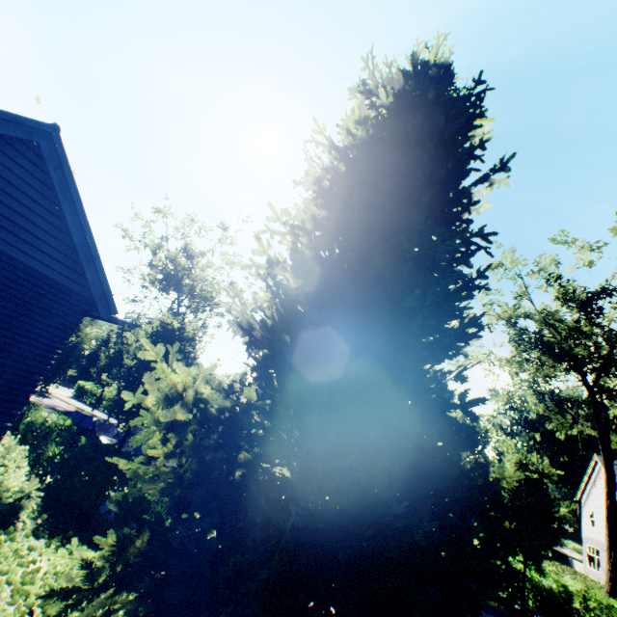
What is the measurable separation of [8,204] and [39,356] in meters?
2.90

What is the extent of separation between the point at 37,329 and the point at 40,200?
251 centimetres

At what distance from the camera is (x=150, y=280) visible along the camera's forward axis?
122 ft

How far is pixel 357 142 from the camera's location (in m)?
5.95

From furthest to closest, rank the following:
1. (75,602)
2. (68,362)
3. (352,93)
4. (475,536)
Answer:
(68,362) → (352,93) → (475,536) → (75,602)

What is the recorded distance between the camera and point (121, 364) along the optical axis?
90.8 ft

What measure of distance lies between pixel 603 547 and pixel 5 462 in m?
45.5

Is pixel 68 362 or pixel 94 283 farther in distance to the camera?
pixel 68 362

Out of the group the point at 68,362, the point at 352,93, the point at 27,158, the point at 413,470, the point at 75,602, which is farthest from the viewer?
the point at 68,362

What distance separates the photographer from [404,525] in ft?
9.98

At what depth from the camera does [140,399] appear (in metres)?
4.30

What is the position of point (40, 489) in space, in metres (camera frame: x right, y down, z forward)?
(-7.53, 5.07, 8.66)

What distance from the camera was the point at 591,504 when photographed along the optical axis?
32.5m

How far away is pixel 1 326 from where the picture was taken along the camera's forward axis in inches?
222

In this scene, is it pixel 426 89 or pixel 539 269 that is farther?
pixel 539 269

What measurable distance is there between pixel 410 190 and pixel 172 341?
37.3ft

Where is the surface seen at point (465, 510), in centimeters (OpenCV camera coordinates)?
(200, 258, 394)

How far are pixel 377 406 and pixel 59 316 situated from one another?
21.9ft

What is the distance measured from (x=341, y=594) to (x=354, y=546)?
457mm

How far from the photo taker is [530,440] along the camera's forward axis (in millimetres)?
68438

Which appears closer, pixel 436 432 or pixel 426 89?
pixel 436 432

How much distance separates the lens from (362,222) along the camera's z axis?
14.2ft

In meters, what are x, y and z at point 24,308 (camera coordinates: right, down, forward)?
(-5.42, 0.01, 5.89)
